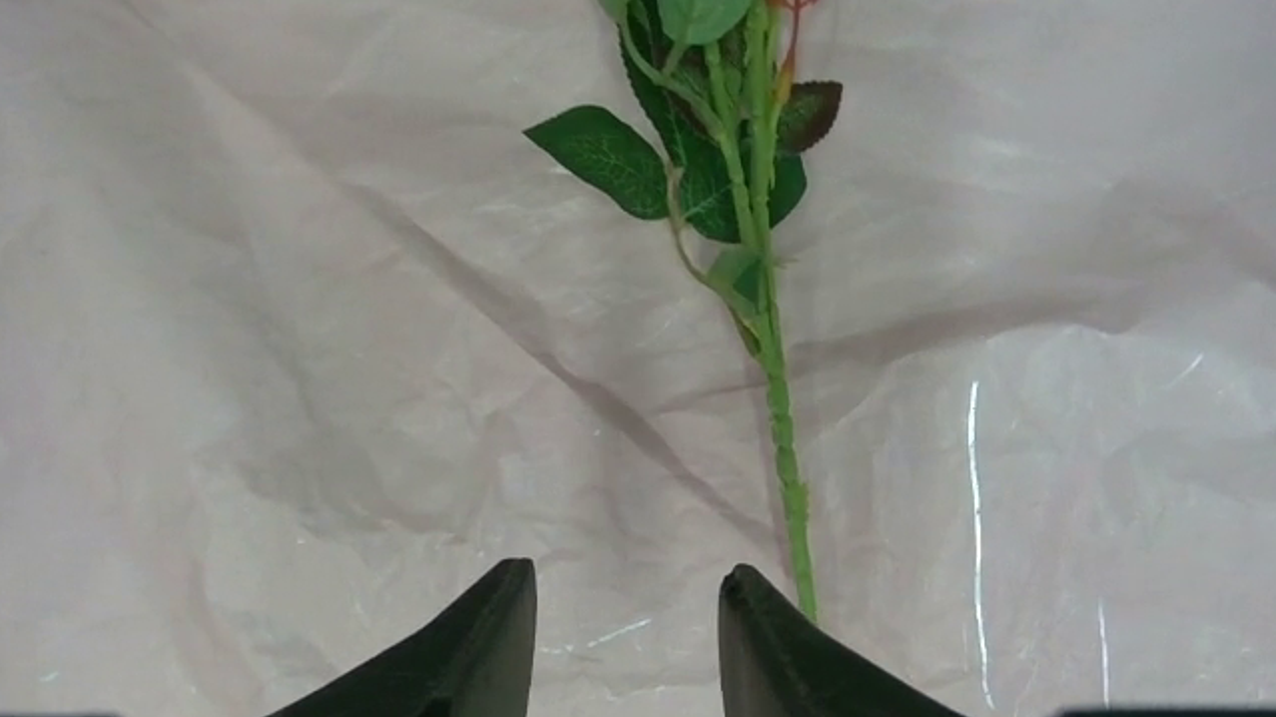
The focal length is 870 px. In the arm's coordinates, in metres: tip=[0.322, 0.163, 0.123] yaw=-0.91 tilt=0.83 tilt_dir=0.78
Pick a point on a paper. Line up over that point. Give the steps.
Paper: at (258, 358)
Spot straight below the gripper: (674, 522)
Gap right in the picture ≈ -0.125 m
Gap up in the picture ≈ 0.049 m
Picture right, in the arm's axes = (cos(yaw), sin(yaw)) = (cos(-0.91), sin(-0.91)) = (0.614, -0.790)
Picture up, in the arm's axes = (-sin(yaw), cos(yaw)) = (0.790, 0.614)
Move = gap right × picture right + gap up × picture up = -0.125 × (0.614, -0.790) + 0.049 × (0.790, 0.614) = (-0.038, 0.129) m
Target = tip + move = (0.322, 0.163) + (-0.038, 0.129) = (0.284, 0.292) m
Length of the move = √((-0.038)² + 0.129²) = 0.134 m
Lined up already (within 0.02 m)? 0.134 ≥ 0.02, so no
